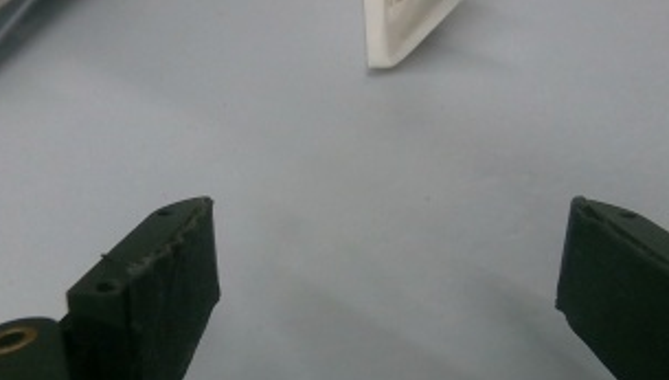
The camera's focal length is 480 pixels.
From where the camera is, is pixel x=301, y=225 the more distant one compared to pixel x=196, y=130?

Nope.

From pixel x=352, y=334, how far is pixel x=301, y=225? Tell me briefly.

The vector from pixel x=352, y=334 to pixel x=301, y=225 has a length of 3.4 cm.

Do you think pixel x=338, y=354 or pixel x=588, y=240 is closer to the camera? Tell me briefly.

Between pixel x=338, y=354 and pixel x=588, y=240, the one more in the foreground is pixel x=588, y=240.

